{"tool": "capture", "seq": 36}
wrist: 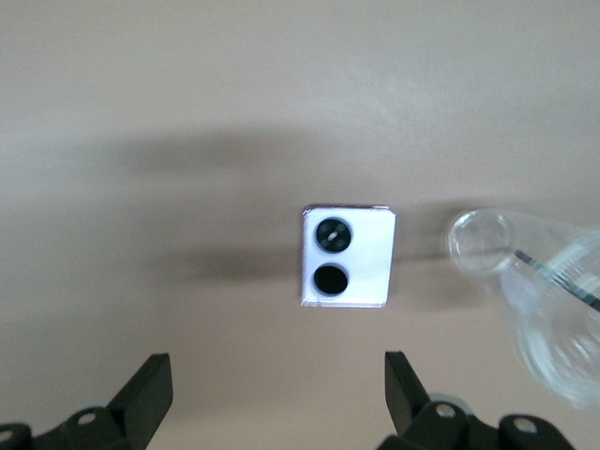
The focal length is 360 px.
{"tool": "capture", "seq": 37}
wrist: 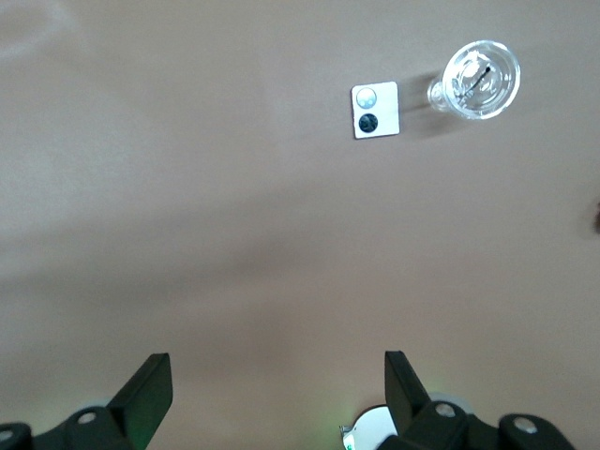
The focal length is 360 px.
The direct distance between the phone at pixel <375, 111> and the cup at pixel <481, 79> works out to 19 centimeters.
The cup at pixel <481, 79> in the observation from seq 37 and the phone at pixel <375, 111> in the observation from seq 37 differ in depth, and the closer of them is the cup.
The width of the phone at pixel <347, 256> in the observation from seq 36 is 8 centimeters.
